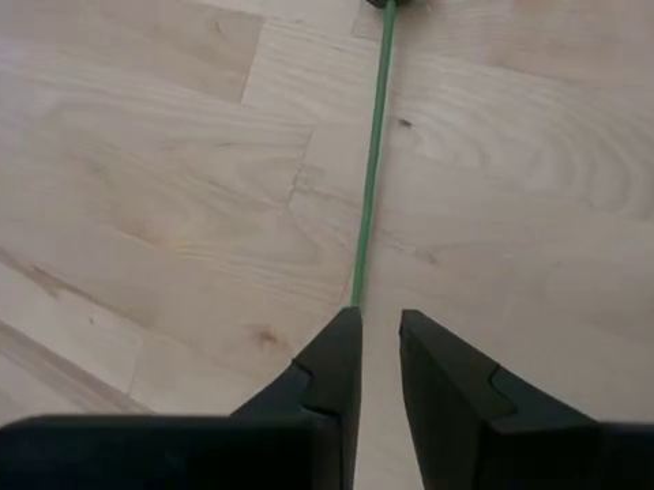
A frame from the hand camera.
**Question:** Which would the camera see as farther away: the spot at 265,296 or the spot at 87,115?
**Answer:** The spot at 87,115

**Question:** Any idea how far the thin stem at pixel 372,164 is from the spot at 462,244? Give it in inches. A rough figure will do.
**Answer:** 2 inches

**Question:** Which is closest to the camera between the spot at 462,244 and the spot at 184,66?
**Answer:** The spot at 462,244

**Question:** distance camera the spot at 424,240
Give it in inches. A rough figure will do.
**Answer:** 8 inches

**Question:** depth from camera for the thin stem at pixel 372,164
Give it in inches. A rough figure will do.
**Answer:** 9 inches

